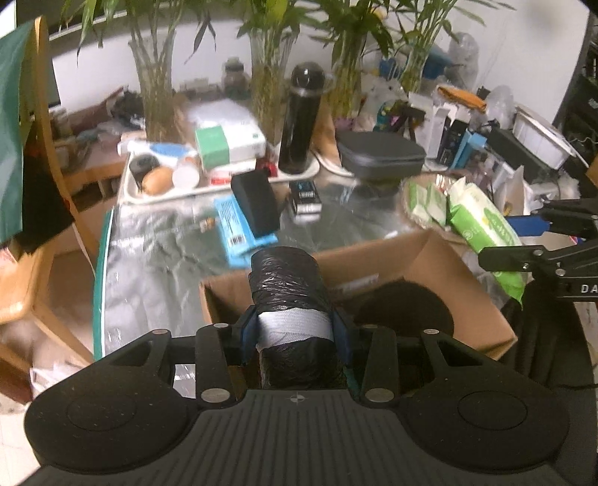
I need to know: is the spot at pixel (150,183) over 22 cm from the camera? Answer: yes
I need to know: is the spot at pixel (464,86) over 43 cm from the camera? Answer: yes
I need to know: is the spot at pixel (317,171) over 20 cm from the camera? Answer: yes
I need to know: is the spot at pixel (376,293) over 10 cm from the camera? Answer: yes
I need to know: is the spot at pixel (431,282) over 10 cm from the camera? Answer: yes
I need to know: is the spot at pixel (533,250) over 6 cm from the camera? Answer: yes
